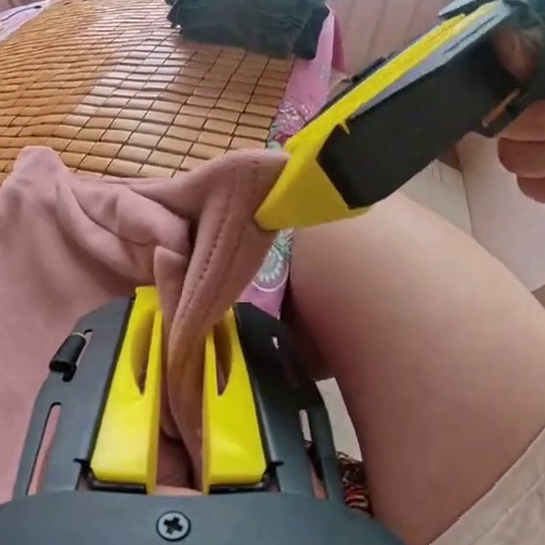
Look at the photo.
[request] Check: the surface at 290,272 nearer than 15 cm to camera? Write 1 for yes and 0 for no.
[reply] 0
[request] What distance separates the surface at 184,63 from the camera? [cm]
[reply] 40.3 cm
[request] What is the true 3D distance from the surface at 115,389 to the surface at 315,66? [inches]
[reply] 21.9 in
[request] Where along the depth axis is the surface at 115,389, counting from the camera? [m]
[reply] 0.068 m
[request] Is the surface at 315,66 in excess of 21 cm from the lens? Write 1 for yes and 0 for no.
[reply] 1
